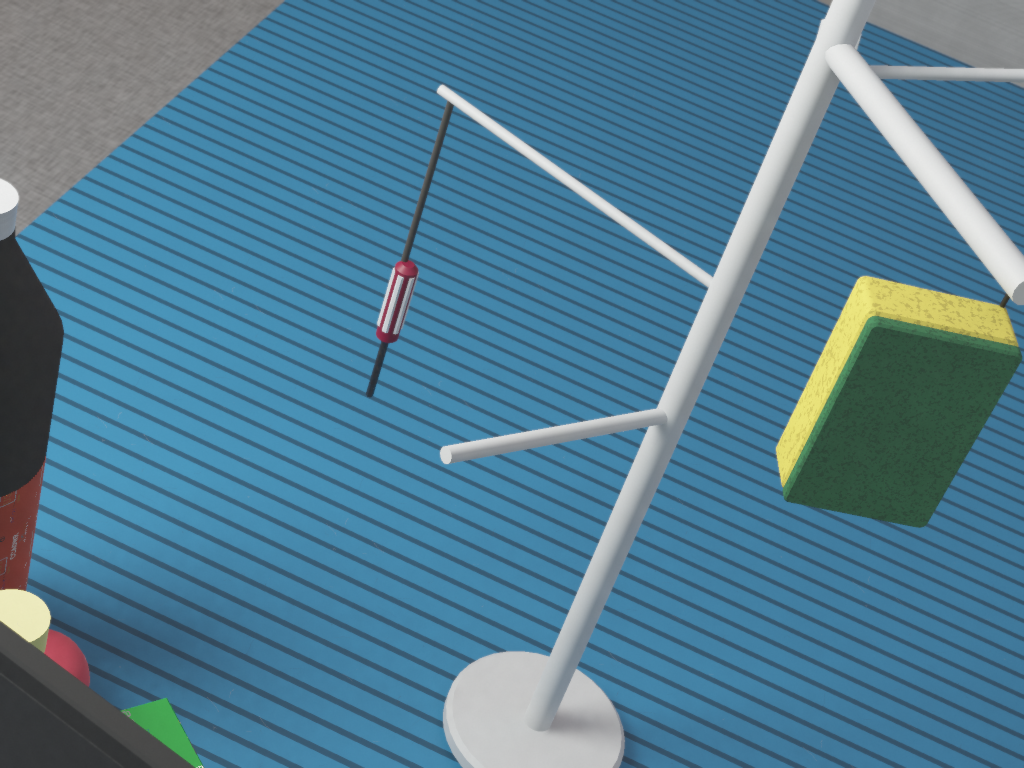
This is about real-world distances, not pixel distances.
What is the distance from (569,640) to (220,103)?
66.4 centimetres

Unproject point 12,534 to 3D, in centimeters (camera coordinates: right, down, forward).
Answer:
(-25.5, 7.7, 93.6)

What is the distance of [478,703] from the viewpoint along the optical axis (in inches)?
42.46

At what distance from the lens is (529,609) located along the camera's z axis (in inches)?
45.93

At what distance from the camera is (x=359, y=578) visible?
45.16 inches

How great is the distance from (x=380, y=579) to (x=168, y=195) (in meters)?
0.400

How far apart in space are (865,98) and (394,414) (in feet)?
1.905

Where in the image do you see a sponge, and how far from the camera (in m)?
(896, 402), 0.676 m

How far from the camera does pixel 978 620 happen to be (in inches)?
50.22

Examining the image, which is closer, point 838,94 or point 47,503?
point 47,503

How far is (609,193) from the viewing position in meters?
1.560

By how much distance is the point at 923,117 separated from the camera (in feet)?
5.972

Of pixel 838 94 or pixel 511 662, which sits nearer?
pixel 511 662

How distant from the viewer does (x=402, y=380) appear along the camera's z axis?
1302 mm

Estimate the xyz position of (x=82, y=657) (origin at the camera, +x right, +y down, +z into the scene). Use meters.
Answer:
(-0.231, 0.147, 0.986)

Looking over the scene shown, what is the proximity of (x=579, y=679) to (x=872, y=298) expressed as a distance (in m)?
0.505

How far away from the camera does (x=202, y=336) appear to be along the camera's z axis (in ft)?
4.197

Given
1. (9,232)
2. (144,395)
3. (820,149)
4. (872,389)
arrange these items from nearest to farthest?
(872,389) < (9,232) < (144,395) < (820,149)
